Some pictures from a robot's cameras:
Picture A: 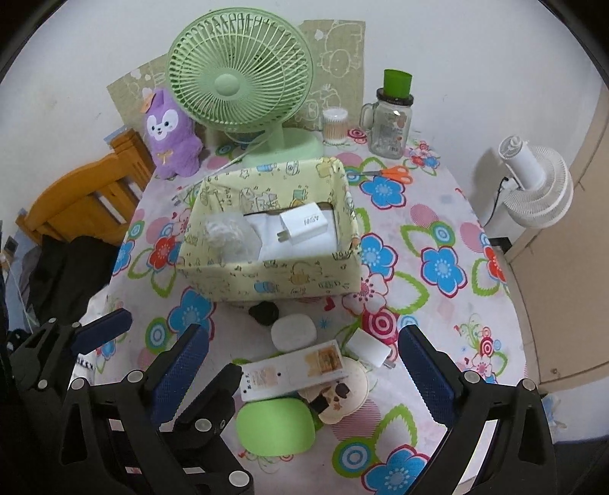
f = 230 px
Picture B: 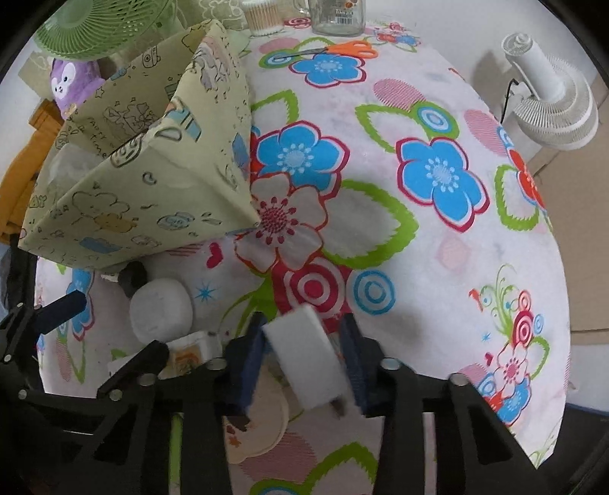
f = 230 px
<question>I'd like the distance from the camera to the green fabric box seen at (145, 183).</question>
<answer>7.5 cm.</answer>
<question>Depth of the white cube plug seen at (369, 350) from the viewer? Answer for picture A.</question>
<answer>22.8 cm.</answer>
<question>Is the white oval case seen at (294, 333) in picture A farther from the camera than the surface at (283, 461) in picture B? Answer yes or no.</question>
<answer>Yes.</answer>
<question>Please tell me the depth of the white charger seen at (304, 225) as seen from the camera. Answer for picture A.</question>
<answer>31.8 cm.</answer>
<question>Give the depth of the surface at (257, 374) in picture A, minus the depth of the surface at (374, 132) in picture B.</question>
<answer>7.6 cm.</answer>
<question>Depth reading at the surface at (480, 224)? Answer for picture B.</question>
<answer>13.5 cm.</answer>
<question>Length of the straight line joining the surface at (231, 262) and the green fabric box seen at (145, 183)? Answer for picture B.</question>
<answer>8.5 cm.</answer>
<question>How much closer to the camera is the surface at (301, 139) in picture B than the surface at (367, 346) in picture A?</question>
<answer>6.3 cm.</answer>
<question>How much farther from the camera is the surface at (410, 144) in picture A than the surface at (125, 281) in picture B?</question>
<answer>30.5 cm.</answer>
